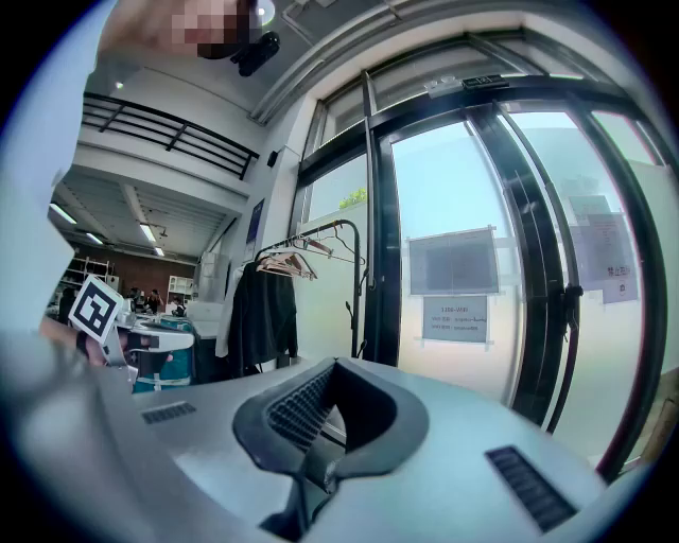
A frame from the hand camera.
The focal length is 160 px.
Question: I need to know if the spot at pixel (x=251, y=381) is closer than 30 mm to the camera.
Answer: No.

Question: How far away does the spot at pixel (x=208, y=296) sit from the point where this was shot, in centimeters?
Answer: 161.5 cm.

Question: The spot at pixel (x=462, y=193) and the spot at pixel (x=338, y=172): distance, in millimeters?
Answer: 1100 mm.

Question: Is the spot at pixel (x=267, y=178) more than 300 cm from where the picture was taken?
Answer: No.

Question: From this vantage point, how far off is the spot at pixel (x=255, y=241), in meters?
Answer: 1.358 m.

